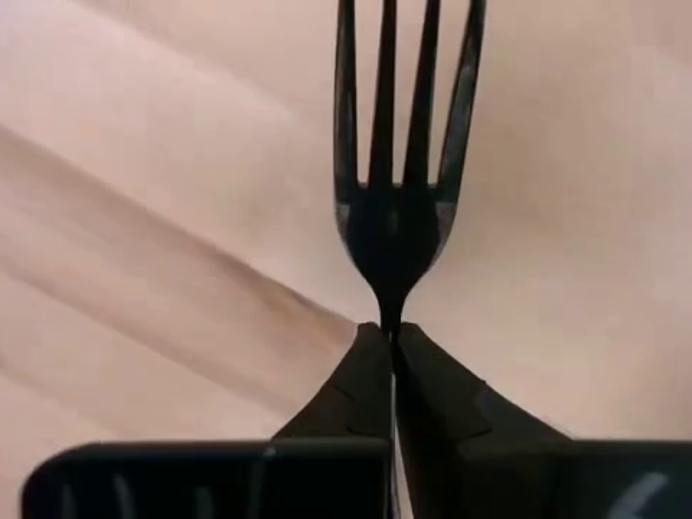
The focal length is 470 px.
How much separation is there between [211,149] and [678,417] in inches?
5.66

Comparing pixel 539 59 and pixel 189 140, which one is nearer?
pixel 539 59

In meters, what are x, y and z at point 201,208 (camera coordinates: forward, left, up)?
(0.128, 0.039, 0.014)

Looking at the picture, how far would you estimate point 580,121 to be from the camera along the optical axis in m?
0.103

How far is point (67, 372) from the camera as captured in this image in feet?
0.533

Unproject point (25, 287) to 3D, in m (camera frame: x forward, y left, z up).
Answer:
(0.151, 0.104, -0.009)

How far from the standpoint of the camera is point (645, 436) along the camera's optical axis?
0.424 feet

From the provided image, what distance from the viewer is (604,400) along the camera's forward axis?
0.127 metres

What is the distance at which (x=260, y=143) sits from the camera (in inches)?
4.66

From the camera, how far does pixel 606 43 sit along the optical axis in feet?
0.315

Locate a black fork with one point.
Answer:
(395, 231)

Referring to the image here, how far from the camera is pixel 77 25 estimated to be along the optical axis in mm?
116

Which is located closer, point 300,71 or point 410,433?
point 410,433

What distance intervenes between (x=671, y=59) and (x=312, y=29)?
7.6 centimetres

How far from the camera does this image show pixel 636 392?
0.409 feet

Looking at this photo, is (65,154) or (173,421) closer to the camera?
(65,154)

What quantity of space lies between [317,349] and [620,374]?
0.273 ft

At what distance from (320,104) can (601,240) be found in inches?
2.94
